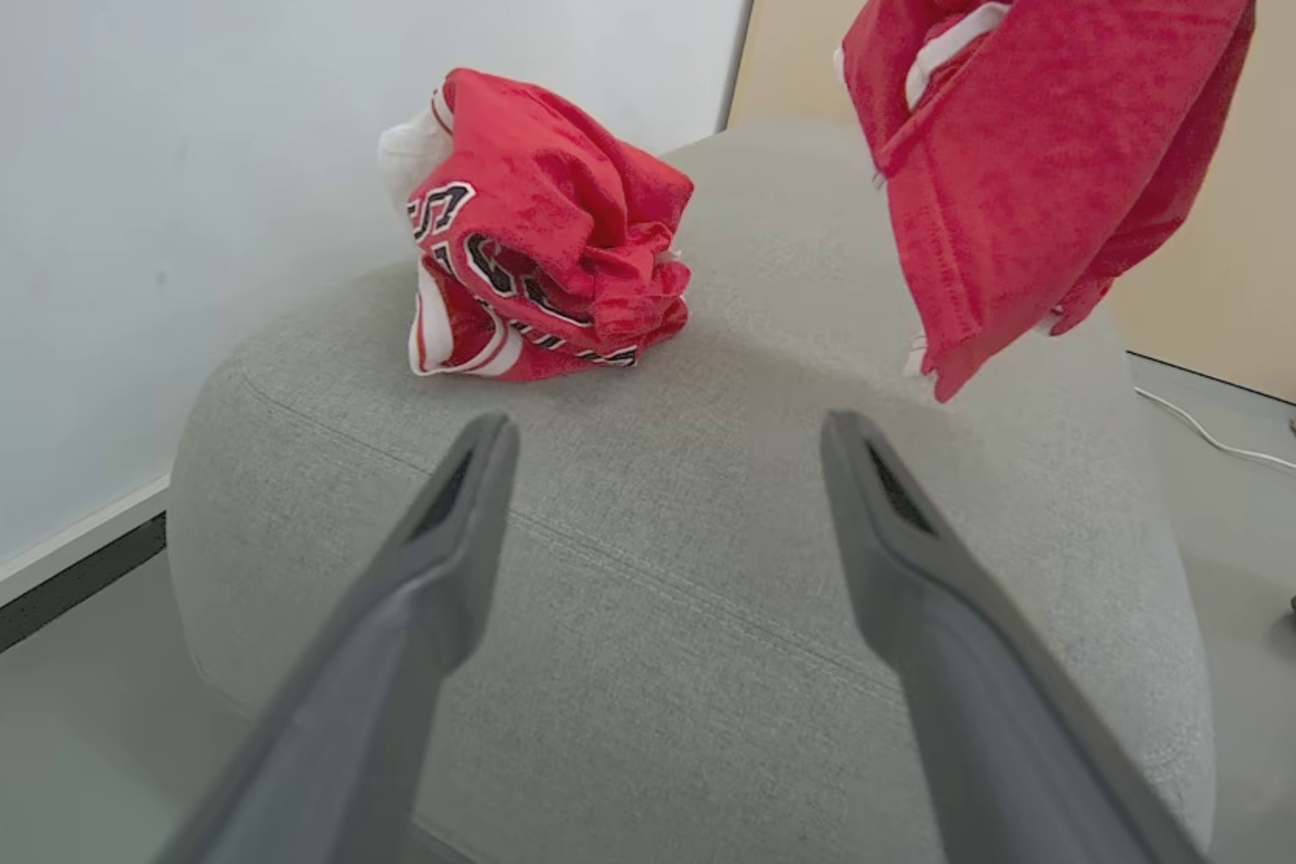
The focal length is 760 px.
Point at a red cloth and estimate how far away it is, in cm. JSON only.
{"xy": [548, 206], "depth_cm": 35.0}
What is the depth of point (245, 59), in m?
0.588
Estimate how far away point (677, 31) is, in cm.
126.4
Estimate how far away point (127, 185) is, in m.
0.538
